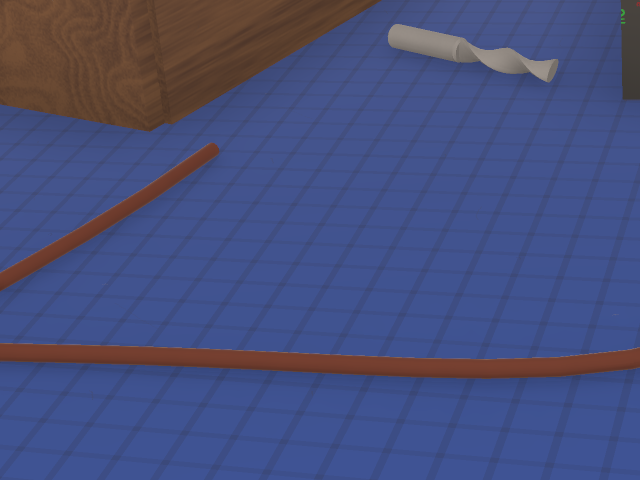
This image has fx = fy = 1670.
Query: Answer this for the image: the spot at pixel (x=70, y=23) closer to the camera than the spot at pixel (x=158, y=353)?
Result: no
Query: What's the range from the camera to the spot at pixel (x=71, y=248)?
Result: 0.517 m
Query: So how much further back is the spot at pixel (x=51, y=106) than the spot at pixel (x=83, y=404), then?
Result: 0.189 m
